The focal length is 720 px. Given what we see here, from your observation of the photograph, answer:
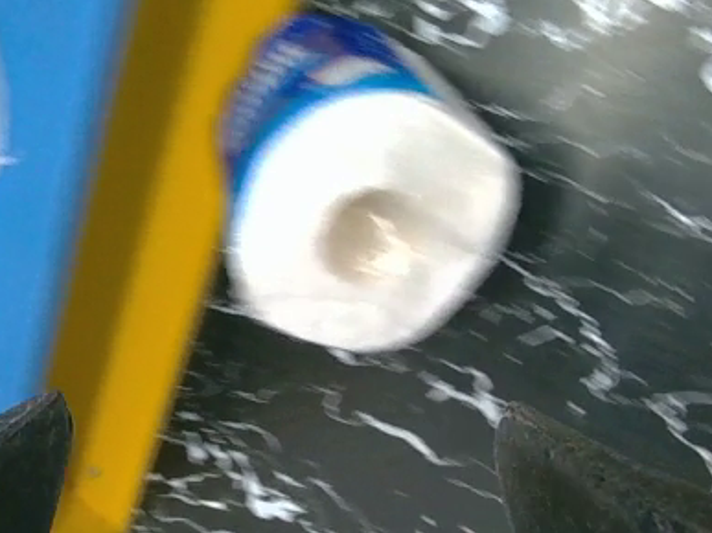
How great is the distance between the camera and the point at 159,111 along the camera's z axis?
0.426 meters

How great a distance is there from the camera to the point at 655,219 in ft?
1.126

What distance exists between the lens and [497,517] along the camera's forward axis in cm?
40.0

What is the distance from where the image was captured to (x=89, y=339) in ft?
1.586

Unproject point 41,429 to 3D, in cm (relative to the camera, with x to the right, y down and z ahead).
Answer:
(-5.8, 3.0, 12.6)

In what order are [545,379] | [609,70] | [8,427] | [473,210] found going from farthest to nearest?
[545,379]
[609,70]
[473,210]
[8,427]

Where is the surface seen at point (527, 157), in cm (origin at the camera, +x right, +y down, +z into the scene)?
(8.1, -5.2, 36.0)

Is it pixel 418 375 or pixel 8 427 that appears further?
pixel 418 375

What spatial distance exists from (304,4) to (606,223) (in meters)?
0.190

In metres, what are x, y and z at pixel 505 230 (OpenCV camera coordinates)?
(0.073, -0.017, 0.371)

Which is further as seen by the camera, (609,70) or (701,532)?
(609,70)

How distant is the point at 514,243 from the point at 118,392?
0.935 ft

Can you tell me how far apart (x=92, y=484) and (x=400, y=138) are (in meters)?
0.391

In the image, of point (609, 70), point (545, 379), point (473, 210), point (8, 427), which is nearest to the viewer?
point (8, 427)

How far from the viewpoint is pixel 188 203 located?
0.431 meters

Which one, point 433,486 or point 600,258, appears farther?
point 433,486

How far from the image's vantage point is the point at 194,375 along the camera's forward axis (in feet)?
1.534

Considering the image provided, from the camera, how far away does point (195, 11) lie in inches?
15.91

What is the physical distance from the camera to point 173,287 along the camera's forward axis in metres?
0.448

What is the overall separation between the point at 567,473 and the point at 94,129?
0.799ft

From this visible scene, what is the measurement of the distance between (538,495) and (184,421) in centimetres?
39.1

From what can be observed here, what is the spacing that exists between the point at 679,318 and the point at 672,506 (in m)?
0.279

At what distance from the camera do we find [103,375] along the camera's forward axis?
48.5cm
